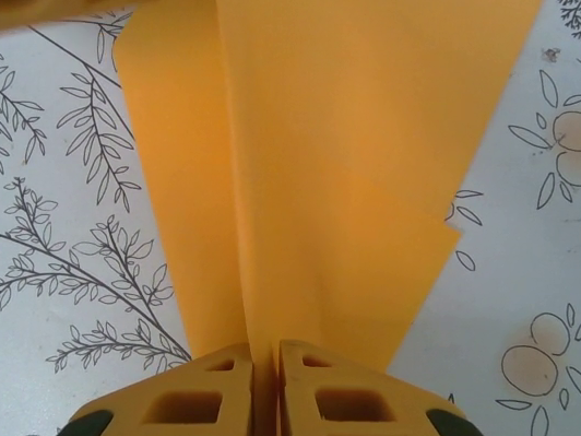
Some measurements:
Q: Along the line the hand is pointing, how far ahead of the fingertips does the paper at (352, 141) lie? Roughly is fine. Write numbers in words.
A: Four centimetres
Q: need to line the fingers up with the paper at (352, 141), which way, left or right?
A: Right
